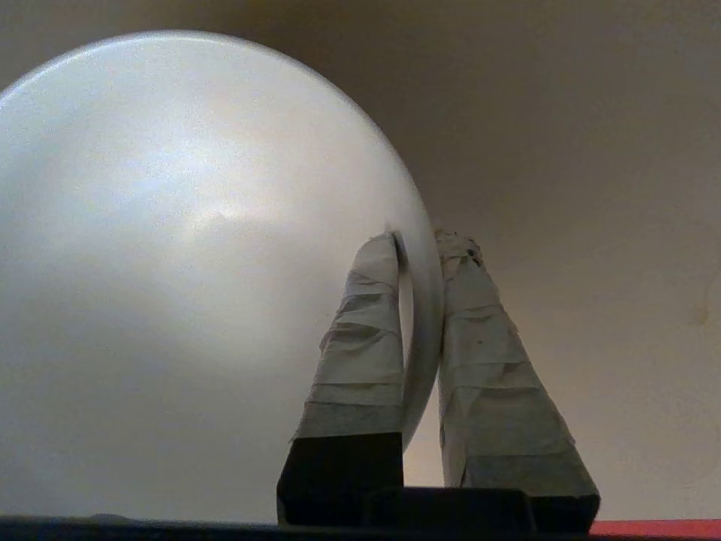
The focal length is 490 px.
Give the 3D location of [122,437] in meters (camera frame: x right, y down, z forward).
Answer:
(-0.070, 0.049, 0.144)

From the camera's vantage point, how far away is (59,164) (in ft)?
0.429

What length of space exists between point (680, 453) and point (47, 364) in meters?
0.187

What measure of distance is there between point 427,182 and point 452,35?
58 millimetres

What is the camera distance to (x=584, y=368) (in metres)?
0.149

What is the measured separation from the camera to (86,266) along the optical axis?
14.7cm

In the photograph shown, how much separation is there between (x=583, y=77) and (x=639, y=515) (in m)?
0.145

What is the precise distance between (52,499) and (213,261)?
3.03 inches

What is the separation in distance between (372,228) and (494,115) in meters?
0.071

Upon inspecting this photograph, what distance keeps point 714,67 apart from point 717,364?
106 millimetres

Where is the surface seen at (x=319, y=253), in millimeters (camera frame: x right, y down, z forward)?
(-13, -6, 155)

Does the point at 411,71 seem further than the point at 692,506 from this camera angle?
Yes

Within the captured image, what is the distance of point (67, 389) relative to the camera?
14.1 cm

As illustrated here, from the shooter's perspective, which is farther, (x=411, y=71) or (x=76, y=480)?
(x=411, y=71)

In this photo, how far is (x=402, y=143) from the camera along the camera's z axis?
17.0 centimetres

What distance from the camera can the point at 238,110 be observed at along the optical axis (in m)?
0.131

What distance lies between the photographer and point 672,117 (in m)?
0.166

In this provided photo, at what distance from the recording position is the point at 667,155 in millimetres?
163

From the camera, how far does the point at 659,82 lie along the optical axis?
6.65 inches

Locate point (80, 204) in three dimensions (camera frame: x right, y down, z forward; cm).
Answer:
(-8.0, -1.9, 14.0)
